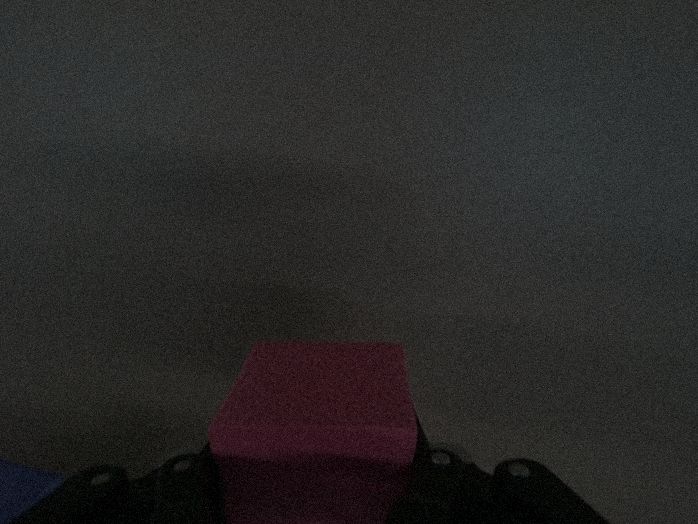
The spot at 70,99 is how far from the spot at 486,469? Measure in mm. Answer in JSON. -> {"answer_mm": 367}
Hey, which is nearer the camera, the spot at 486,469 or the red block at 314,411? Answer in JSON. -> {"answer": "red block at 314,411"}
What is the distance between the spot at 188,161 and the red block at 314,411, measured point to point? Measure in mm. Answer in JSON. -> {"answer_mm": 201}
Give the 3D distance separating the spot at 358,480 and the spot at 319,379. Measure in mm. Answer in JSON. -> {"answer_mm": 32}
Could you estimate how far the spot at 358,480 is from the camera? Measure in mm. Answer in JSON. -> {"answer_mm": 113}
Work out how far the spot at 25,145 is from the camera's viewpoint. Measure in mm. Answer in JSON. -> {"answer_mm": 267}
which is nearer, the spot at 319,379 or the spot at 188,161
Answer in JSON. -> {"answer": "spot at 319,379"}
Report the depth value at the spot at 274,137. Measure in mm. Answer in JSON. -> {"answer_mm": 254}
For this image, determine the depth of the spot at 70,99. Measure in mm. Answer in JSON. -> {"answer_mm": 258}
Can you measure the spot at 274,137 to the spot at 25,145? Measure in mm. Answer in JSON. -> {"answer_mm": 162}
